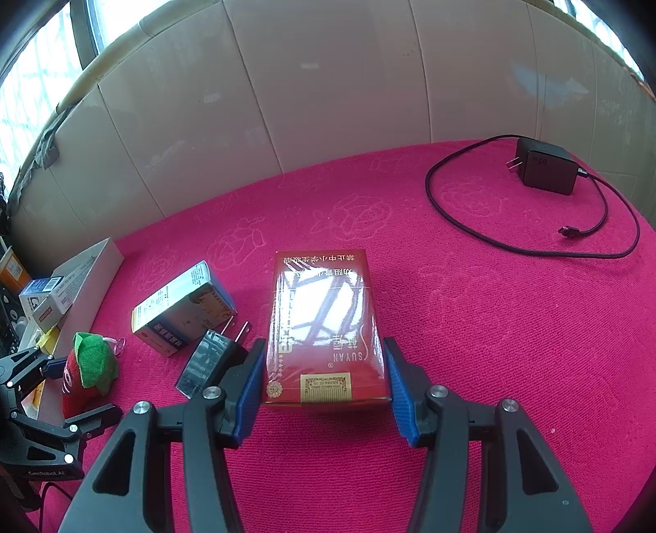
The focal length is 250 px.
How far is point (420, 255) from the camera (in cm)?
16.2
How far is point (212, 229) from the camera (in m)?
0.25
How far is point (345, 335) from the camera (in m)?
0.11
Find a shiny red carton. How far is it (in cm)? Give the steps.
Position in the image: (324, 352)
Edges: (269, 331), (377, 329)
Span in the image = √((377 - 269)² + (331 - 329)²) = 108 px
Actual span ≈ 4.8 cm
Distance = focal length × actual span / span in the image = 250 × 4.8 / 108 = 11.1 cm
